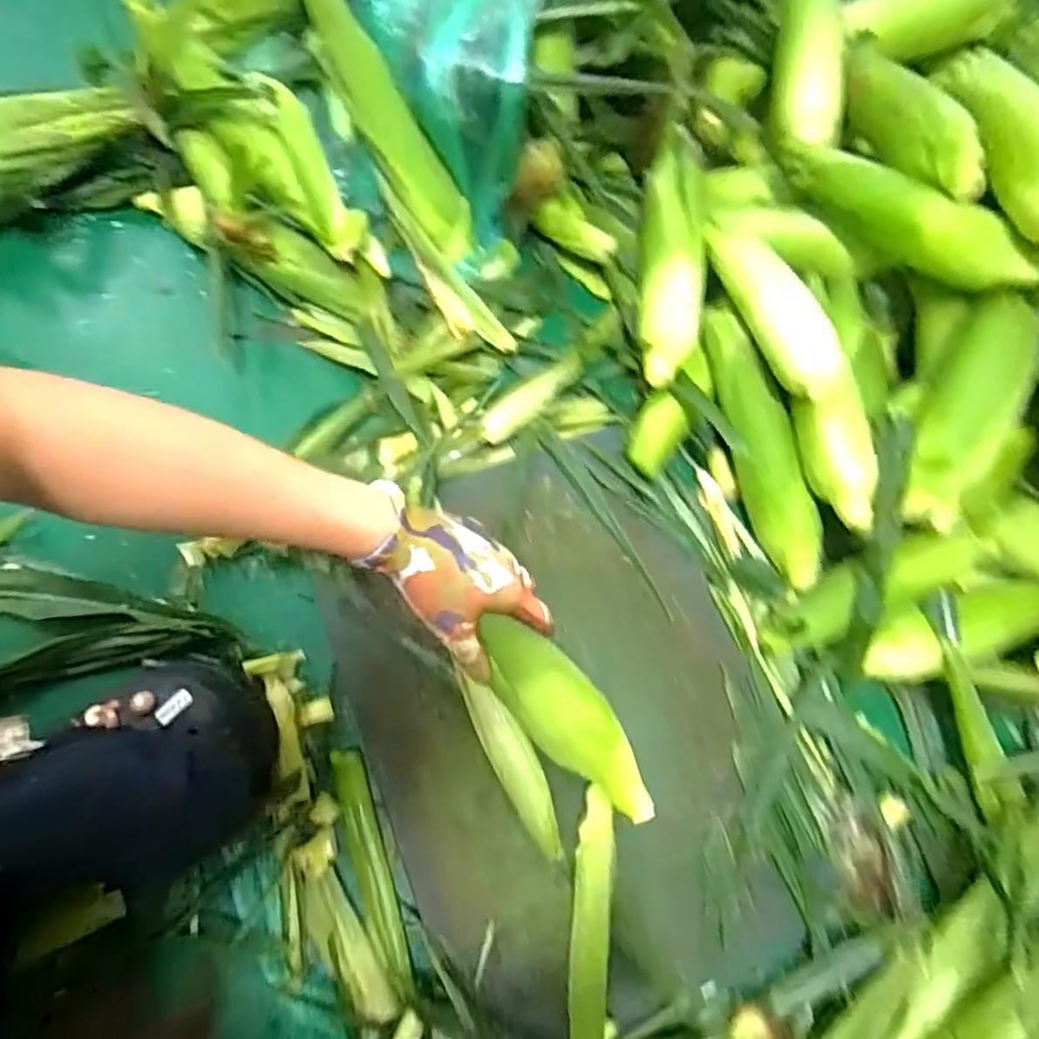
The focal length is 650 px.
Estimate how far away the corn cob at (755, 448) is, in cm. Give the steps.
Edge pixels: (715, 305), (806, 589)
Physical size ≈ 25.6 cm
Size in the image = sqrt((806 - 715)^2 + (589 - 305)^2) = 298 px
Depth = focal length * physical size / size in the image = 650 * 25.6 / 298 = 55.8 cm
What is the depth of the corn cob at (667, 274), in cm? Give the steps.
Edge pixels: (673, 126), (669, 385)
Physical size ≈ 23.7 cm
Size in the image = sqrt((673 - 669)^2 + (385 - 126)^2) = 259 px
Depth = focal length * physical size / size in the image = 650 * 23.7 / 259 = 59.5 cm
